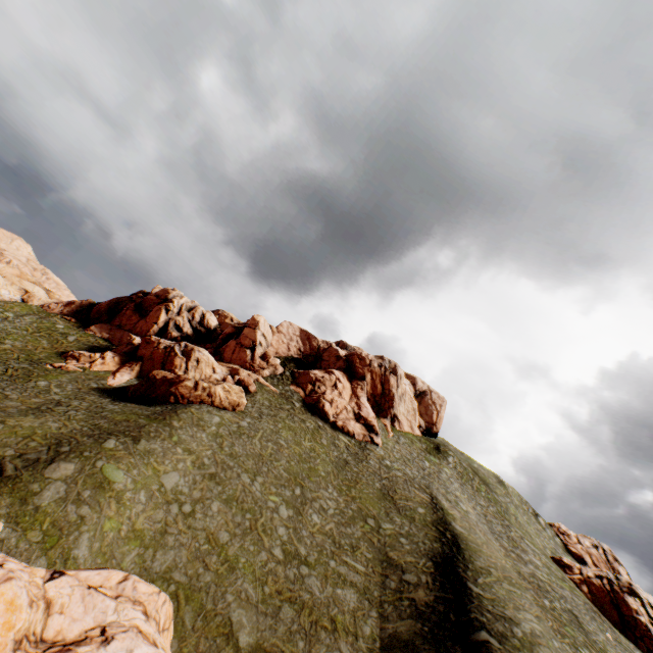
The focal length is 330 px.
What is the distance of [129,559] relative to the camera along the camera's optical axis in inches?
662

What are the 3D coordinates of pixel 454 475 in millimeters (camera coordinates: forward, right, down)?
(50188, 19683, 22976)

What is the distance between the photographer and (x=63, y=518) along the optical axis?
53.9ft

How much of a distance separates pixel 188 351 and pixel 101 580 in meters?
29.5

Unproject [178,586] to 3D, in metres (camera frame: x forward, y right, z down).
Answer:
(17.05, -7.75, 13.56)

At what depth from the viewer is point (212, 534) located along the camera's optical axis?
20766 mm

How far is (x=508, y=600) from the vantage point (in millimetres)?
21578

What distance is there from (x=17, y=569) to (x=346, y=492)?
26.6 meters

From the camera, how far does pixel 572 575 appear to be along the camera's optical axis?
41.0m

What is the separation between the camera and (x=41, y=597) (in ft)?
31.4

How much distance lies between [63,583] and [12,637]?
2.23 metres

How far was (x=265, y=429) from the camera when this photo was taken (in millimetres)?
34656

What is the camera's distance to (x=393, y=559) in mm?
24781

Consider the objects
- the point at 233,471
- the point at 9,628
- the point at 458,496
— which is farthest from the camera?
the point at 458,496

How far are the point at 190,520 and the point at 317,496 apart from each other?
12.2 meters

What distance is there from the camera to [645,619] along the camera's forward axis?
36562mm

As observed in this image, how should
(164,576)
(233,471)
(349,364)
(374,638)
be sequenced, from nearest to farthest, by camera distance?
1. (164,576)
2. (374,638)
3. (233,471)
4. (349,364)

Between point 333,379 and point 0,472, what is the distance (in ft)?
126

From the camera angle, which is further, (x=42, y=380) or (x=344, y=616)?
(x=42, y=380)

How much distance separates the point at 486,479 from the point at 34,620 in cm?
6395

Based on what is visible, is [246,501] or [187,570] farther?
[246,501]

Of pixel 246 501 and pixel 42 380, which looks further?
pixel 42 380

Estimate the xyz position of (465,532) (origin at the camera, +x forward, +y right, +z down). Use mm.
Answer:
(31078, 13257, 19570)
